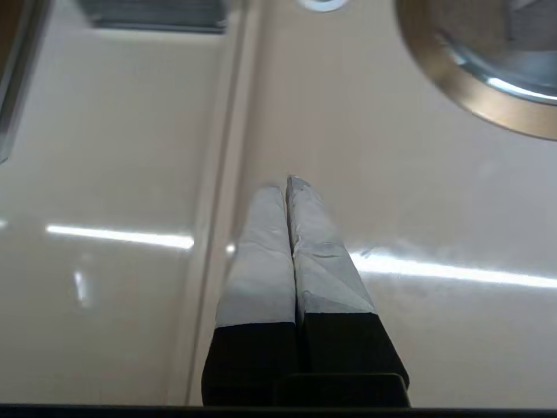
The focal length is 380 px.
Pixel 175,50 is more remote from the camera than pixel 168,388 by eight centimetres.
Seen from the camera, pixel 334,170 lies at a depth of thirty-four centimetres.
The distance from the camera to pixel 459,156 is thirty-four centimetres.
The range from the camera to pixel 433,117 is thirty-five centimetres.
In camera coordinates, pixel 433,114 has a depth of thirty-five centimetres.
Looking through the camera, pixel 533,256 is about thirty-one centimetres away.
